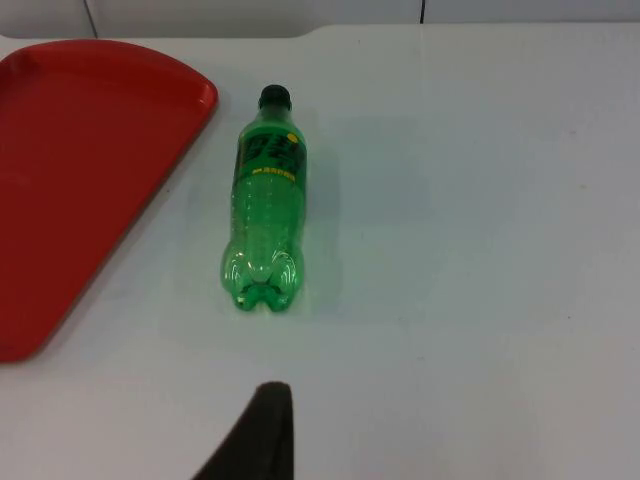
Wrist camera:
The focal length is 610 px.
pixel of the tray	<81, 170>
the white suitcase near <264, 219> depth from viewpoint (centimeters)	No white suitcase in view
